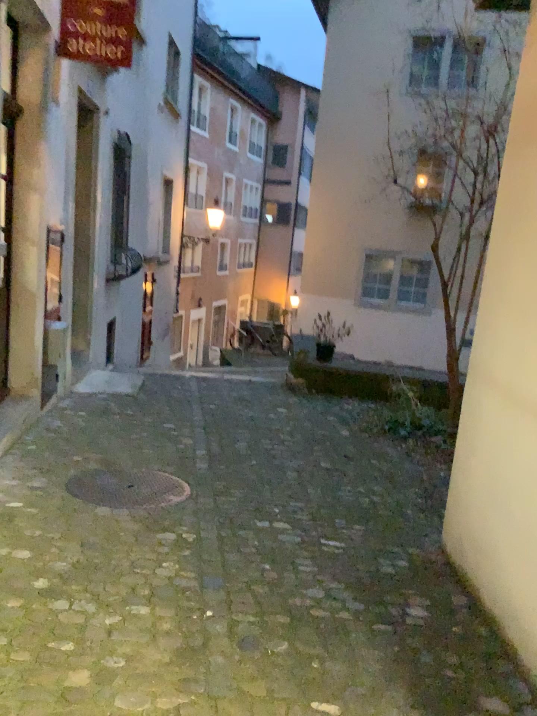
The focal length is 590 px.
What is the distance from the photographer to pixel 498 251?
2.52 meters

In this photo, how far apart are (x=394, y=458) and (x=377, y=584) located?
7.48 ft

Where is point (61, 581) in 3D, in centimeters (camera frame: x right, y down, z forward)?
(-82, 93, 237)

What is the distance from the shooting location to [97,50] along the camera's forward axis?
3740 millimetres

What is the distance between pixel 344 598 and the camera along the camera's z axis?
2.51 m

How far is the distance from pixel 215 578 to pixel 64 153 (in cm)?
373

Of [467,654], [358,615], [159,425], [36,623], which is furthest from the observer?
[159,425]

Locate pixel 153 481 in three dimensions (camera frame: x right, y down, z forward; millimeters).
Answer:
(-690, 795, 3592)

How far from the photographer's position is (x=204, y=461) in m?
4.22

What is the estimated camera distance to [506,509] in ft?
7.64

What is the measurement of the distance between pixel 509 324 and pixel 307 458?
98.0 inches

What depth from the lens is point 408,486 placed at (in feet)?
13.5

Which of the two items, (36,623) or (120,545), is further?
(120,545)

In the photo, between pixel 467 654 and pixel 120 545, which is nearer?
pixel 467 654

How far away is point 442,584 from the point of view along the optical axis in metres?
2.76

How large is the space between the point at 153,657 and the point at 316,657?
1.83 feet

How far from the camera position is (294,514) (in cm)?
338

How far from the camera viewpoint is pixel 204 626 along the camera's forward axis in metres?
2.18

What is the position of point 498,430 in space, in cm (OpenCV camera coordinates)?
(96, 34, 246)

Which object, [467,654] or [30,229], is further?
[30,229]

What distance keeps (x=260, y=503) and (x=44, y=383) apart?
2.30 meters

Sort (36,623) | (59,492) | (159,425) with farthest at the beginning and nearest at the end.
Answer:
(159,425)
(59,492)
(36,623)

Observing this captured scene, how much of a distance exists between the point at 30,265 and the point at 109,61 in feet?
5.17
